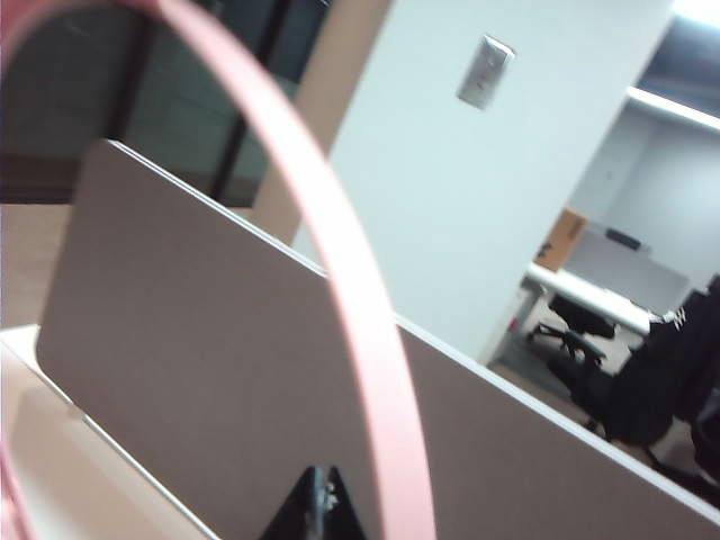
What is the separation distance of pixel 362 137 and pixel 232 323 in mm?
1364

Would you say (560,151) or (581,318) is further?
(581,318)

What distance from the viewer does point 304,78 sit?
8.184 feet

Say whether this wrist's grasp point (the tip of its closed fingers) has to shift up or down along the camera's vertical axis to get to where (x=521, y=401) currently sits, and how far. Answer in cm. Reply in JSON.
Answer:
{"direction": "down", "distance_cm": 6.5}

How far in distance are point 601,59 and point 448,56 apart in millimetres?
590

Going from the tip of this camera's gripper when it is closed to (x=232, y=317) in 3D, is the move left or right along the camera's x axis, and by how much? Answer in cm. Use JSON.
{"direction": "left", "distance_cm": 12.7}

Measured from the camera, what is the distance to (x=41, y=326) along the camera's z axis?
2.187ft

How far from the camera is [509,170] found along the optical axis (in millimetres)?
1947

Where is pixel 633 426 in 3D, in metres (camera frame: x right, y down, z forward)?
(1.241, 0.736, 2.387)

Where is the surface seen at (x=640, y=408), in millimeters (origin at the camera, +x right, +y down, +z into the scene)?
(1252, 642, 2350)

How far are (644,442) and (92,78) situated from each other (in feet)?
11.292

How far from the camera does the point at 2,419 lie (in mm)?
607

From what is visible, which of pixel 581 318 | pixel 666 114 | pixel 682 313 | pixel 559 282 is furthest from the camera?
pixel 666 114

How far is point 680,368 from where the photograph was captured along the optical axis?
2242 millimetres

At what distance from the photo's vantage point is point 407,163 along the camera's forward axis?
184.9 cm

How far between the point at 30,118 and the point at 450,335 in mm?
2447

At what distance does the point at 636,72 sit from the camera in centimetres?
192.3

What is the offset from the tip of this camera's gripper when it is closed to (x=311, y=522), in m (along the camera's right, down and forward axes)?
(0.000, 0.003, -0.014)

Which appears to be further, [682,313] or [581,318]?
[581,318]

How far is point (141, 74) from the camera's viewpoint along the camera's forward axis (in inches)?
122.13

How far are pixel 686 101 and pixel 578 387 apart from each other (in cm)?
374.8

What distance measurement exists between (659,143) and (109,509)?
5.780m

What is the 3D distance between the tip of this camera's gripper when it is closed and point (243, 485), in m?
0.495

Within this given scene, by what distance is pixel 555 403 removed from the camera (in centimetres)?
329.1

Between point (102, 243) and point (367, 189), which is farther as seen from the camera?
point (367, 189)

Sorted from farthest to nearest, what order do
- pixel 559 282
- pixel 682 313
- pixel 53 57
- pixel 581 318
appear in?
pixel 581 318 → pixel 559 282 → pixel 53 57 → pixel 682 313

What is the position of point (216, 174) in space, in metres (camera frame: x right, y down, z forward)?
(-1.184, -0.738, 4.045)
